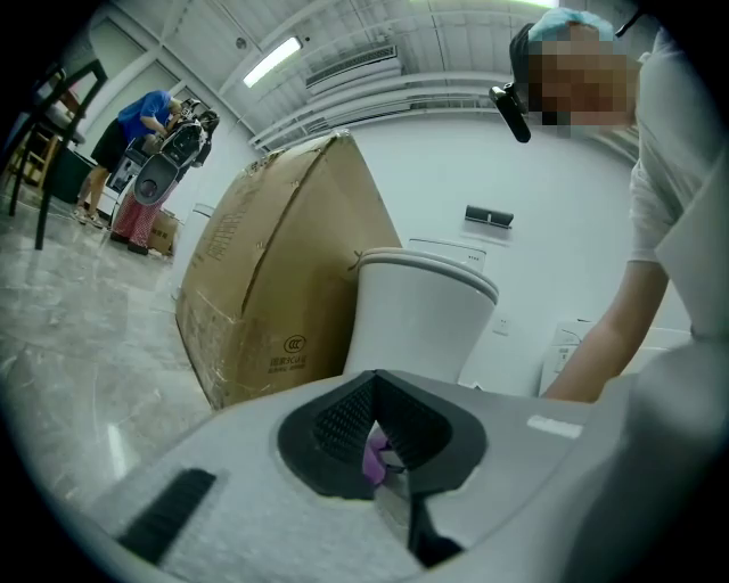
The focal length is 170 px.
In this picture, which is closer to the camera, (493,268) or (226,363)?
(226,363)

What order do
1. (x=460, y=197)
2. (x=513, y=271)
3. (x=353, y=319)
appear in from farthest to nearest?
(x=460, y=197)
(x=513, y=271)
(x=353, y=319)

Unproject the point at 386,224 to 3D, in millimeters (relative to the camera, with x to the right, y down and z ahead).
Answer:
(55, -233, 611)

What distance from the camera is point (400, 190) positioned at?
1.242 meters

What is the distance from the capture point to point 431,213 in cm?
109.3

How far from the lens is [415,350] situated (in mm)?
310

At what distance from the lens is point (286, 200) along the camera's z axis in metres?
0.266

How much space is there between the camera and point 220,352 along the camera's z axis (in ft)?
0.755

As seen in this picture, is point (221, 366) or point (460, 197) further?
point (460, 197)

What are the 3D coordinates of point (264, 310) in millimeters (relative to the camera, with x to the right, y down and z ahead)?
(-187, 39, 271)

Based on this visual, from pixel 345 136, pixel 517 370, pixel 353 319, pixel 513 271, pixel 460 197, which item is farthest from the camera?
pixel 460 197

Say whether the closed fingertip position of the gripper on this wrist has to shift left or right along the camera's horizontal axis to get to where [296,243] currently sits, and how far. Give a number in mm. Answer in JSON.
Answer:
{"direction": "left", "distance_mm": 147}

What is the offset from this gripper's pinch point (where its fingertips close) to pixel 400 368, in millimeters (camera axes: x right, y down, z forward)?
(48, 106, 207)

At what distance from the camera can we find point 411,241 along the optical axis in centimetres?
81.0

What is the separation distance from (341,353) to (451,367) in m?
0.345

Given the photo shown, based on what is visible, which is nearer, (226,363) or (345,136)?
(226,363)

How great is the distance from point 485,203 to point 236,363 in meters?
1.432

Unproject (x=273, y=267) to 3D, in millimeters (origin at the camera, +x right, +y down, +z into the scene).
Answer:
(-167, -36, 269)

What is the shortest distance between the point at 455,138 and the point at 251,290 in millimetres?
1983

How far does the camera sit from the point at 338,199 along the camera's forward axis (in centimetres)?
36.3

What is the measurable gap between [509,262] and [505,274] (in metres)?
0.087

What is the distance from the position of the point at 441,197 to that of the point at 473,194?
0.231 m

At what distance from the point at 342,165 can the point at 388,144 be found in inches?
67.01

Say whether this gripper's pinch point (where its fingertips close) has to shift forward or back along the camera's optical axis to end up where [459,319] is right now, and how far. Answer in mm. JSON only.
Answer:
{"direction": "forward", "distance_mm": 181}

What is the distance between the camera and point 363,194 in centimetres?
43.7

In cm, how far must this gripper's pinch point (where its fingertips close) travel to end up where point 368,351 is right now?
25.5

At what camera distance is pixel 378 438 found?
22.9 cm
